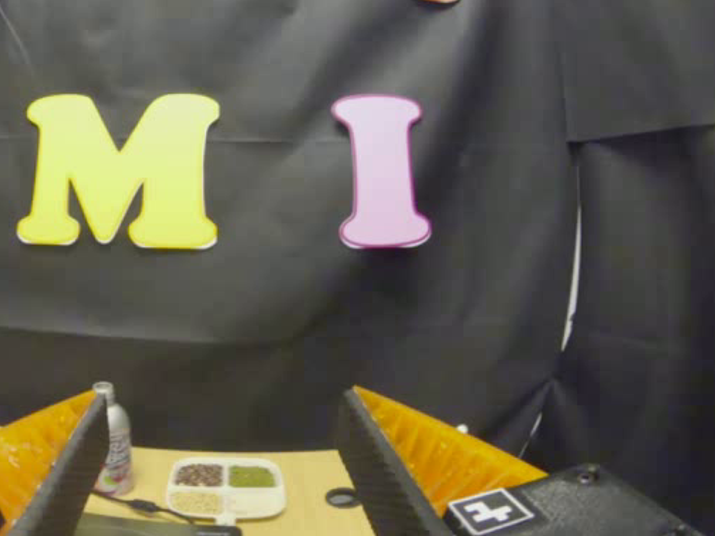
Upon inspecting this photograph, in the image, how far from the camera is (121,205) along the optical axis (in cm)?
70.5

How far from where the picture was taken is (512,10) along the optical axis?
0.862m

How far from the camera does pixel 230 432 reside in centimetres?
79.1

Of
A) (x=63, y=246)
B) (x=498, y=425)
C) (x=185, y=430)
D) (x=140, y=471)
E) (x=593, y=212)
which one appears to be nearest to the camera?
(x=140, y=471)

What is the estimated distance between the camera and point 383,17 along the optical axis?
80.5cm

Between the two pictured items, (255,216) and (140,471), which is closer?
(140,471)

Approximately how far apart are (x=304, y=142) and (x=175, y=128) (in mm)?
235

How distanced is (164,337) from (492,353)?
25.20 inches

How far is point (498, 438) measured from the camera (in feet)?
3.100

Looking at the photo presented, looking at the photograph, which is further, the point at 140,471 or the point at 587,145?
the point at 587,145

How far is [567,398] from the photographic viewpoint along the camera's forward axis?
87.8 cm

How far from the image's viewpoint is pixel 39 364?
66.9 centimetres

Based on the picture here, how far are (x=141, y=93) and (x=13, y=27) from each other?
1.092 feet

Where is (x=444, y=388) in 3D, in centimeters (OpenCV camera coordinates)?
(18.8, 27.5, 89.3)

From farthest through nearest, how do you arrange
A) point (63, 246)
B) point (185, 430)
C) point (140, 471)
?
1. point (185, 430)
2. point (63, 246)
3. point (140, 471)

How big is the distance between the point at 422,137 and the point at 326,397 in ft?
1.878

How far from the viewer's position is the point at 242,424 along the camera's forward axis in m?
0.795

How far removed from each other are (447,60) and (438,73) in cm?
4.1

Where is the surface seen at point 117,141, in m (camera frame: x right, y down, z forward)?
(-0.415, -0.254, 0.695)

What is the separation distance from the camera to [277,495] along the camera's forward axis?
0.555m

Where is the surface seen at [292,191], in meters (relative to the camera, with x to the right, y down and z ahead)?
(-0.111, -0.151, 0.780)

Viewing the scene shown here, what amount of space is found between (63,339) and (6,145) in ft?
1.385

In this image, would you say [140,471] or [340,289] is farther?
[340,289]
